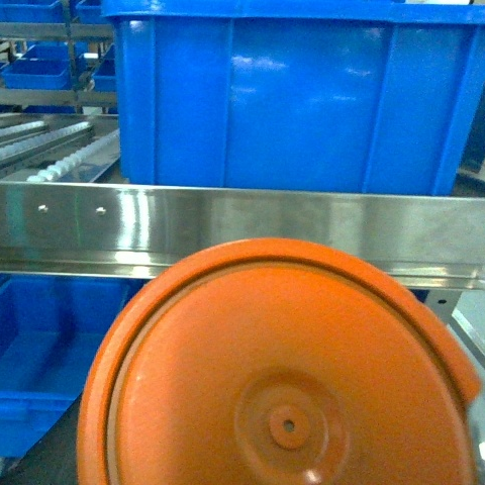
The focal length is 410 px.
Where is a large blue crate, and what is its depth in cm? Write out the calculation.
Location: (298, 95)
Edge pixels: (118, 89), (478, 99)
Apparent span = sqrt((478 - 118)**2 + (99 - 89)**2) = 360 px
Actual span ~ 31.8 cm
Depth = focal length * actual span / apparent span = 410 * 31.8 / 360 = 36.2 cm
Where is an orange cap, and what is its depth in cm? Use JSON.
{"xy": [273, 361], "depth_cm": 9.3}
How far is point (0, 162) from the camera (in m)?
0.711
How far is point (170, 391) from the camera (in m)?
0.090
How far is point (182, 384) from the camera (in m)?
0.091
